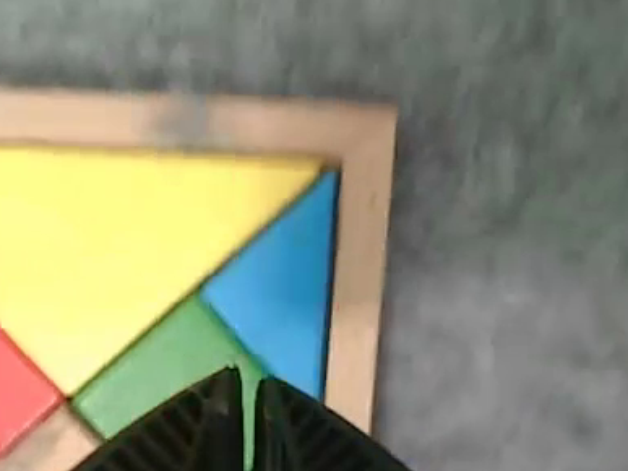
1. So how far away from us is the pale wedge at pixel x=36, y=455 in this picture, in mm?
164mm
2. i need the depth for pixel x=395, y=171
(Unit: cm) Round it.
15cm
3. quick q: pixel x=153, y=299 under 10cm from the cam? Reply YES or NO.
NO
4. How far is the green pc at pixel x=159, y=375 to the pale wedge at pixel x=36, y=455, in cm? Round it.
4cm
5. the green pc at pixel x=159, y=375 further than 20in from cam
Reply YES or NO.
NO
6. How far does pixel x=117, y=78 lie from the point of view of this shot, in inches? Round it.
6in
